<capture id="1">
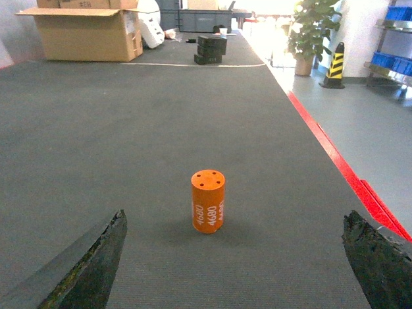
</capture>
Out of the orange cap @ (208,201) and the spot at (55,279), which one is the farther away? orange cap @ (208,201)
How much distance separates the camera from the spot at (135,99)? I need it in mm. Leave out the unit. 890
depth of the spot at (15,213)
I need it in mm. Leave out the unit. 405
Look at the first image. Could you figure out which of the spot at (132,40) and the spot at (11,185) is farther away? spot at (132,40)
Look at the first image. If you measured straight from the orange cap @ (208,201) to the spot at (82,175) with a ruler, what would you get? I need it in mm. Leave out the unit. 281
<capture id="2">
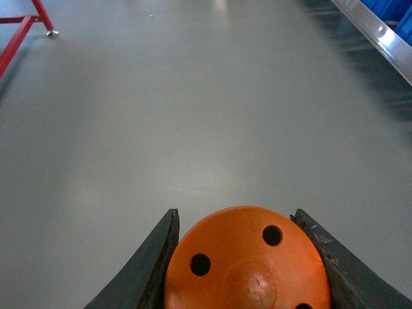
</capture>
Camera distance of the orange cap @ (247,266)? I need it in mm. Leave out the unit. 71
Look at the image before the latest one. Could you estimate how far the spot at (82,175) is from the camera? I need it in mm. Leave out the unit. 495
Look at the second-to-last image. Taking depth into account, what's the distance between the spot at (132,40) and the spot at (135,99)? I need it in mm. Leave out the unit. 735
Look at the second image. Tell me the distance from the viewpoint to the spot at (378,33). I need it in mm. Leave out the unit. 1349
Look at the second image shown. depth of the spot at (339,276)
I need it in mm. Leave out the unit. 71
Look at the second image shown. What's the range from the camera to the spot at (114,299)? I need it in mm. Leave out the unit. 59
